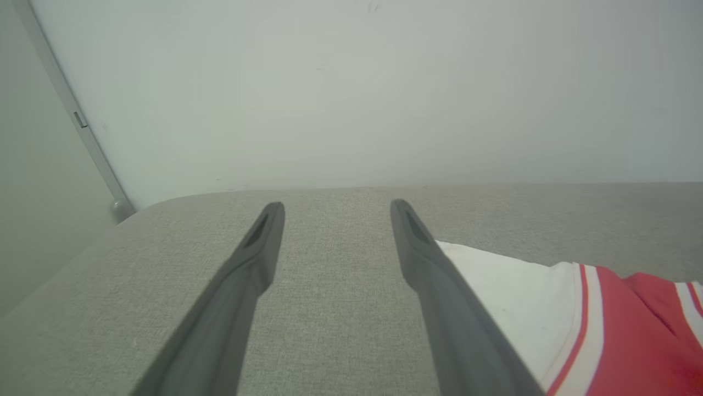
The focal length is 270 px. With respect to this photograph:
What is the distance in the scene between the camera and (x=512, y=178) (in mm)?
568

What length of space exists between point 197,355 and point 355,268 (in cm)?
20.7

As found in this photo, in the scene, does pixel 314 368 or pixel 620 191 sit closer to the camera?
pixel 314 368

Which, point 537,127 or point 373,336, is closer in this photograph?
point 373,336

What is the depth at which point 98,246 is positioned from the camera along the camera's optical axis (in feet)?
1.091

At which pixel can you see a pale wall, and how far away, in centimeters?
[351, 82], 50.4 centimeters

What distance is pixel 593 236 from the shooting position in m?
0.268

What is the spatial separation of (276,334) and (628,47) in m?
0.690

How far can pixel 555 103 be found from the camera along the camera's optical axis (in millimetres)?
490

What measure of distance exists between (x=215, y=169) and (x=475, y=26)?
60.0 centimetres

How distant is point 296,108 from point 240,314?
51.5 centimetres

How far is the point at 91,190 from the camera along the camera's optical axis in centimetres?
59.7

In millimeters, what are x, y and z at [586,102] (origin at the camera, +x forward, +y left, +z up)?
(484, -446, 166)

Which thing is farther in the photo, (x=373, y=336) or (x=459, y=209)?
(x=459, y=209)

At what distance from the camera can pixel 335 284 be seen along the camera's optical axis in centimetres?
23.8

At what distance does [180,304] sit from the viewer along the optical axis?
0.765 feet

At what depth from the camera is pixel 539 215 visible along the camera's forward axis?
0.308m

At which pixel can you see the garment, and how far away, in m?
(577,308), 0.196 m

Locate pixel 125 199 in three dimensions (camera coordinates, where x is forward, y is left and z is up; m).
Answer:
(0.682, 0.582, -0.024)
